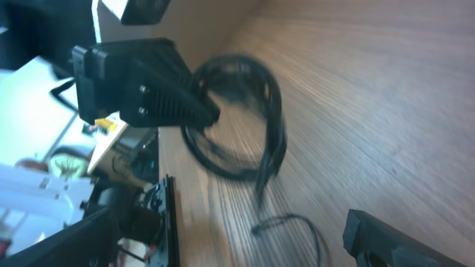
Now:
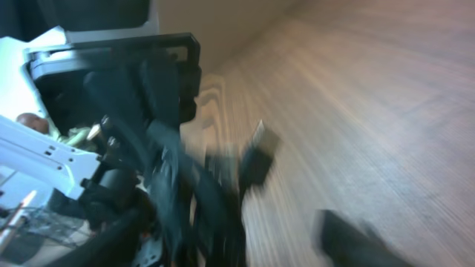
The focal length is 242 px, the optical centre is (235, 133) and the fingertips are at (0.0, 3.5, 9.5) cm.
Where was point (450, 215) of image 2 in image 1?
[410, 165]
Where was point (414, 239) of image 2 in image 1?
[384, 193]
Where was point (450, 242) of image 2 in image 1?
[413, 188]
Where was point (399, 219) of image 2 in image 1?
[370, 179]
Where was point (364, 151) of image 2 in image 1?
[332, 125]
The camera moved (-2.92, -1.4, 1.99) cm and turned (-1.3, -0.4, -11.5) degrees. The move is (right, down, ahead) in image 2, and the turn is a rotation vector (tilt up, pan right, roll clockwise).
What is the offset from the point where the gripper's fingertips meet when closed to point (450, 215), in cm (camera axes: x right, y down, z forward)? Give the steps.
Match in image 1: (410, 165)
Lens distortion: small
Without the rotation = (410, 165) rotated by (1.3, 0.4, 11.5) degrees = (402, 194)
Shift in x = 402 - 450 = -48 px
Pixels from centre = 402 - 235 = 167 px
Depth = (focal length · move right - pixels from centre · move ahead) / shift = (242 · (-2.92) - 167 · 1.99) / (-48) = (-706.64 - 332.33) / (-48) = -1038.97 / (-48) = 21.6 cm
Right of the camera ≈ 19.5 cm
Down from the camera ≈ 7.5 cm
From the fingertips = (right, down, depth) - fingertips = (19.5, 7.5, 21.6) - (0.0, 3.5, 9.5) = (19.5, 4.0, 12.1) cm
Is that point where the fingertips would close? no
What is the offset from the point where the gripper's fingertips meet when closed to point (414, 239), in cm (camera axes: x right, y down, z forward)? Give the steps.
Match in image 1: (384, 193)
Lens distortion: small
Without the rotation = (384, 193) rotated by (1.3, 0.4, 11.5) degrees = (371, 216)
Shift in x = 371 - 414 = -43 px
Pixels from centre = 371 - 235 = 136 px
Depth = (focal length · move right - pixels from centre · move ahead) / shift = (242 · (-2.92) - 136 · 1.99) / (-43) = (-706.64 - 270.64) / (-43) = -977.28 / (-43) = 22.7 cm
Right of the camera ≈ 17.1 cm
Down from the camera ≈ 10.1 cm
From the fingertips = (right, down, depth) - fingertips = (17.1, 10.1, 22.7) - (0.0, 3.5, 9.5) = (17.1, 6.6, 13.2) cm
Is that point where the fingertips would close? no
